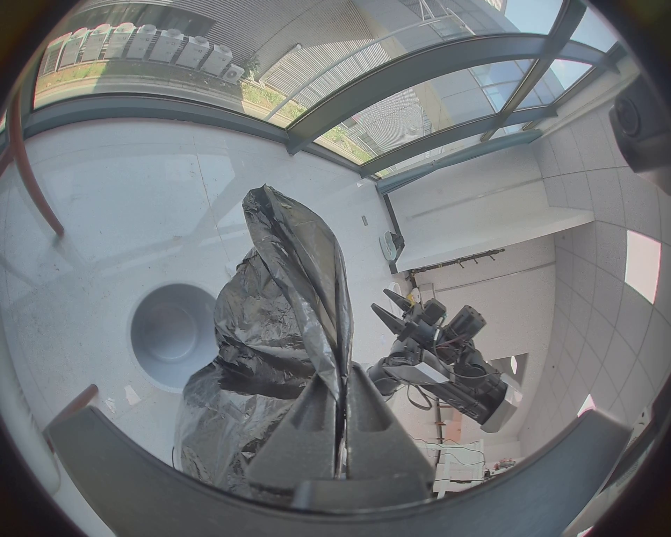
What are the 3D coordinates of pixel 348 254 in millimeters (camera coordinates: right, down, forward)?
(97, -111, 1391)

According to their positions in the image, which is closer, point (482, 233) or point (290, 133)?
point (290, 133)

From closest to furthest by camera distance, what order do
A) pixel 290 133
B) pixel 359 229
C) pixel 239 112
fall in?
pixel 239 112 → pixel 290 133 → pixel 359 229

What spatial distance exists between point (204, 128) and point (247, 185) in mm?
340

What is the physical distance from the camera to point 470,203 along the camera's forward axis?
6.738 feet

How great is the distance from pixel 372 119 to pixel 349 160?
587 millimetres

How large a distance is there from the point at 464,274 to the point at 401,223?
1384 mm

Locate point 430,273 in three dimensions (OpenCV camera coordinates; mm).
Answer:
(1635, 71, 2920)

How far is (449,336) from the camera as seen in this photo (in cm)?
30.6

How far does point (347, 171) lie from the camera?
1742 millimetres

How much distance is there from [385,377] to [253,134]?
47.80 inches

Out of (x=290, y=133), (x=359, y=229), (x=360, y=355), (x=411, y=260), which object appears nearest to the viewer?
(x=290, y=133)

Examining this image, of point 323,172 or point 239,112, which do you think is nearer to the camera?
point 239,112

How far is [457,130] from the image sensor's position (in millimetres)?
1439

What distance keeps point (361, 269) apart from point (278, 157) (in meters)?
1.03

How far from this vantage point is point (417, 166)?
221.4 centimetres

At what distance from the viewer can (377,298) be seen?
5.498 ft

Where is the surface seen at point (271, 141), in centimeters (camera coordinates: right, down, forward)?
(-38.4, -75.9, 90.9)

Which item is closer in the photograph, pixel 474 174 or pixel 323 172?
pixel 323 172

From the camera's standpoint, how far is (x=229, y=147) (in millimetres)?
671

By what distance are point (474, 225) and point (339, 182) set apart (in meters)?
1.96

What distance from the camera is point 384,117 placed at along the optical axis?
3.876 feet

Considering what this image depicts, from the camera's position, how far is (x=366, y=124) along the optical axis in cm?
121.2
